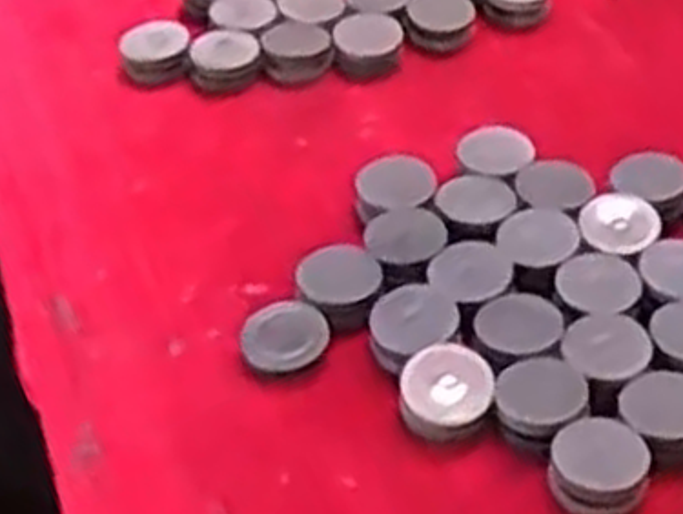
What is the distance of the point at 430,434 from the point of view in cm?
50.7

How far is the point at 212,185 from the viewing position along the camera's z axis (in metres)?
0.626

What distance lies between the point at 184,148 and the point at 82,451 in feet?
0.590

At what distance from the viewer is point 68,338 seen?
1.845 feet

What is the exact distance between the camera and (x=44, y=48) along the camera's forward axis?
27.43 inches

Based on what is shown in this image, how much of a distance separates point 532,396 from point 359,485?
0.069 metres

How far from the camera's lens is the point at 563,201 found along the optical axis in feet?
1.905

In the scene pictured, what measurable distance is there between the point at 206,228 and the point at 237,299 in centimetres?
4.8

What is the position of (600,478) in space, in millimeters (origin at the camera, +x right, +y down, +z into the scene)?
(89, 76, 479)

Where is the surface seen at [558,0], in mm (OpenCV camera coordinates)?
(111, -131, 705)

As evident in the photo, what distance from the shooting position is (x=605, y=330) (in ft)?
1.723

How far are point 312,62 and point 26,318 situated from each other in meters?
0.191

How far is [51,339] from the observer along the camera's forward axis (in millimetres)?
566

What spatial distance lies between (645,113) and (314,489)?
0.883 feet

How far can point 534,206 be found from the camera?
577 millimetres

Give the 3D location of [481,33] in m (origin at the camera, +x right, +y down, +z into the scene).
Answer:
(0.071, -0.112, 0.697)

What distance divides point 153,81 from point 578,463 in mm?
298

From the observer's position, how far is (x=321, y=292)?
553 mm
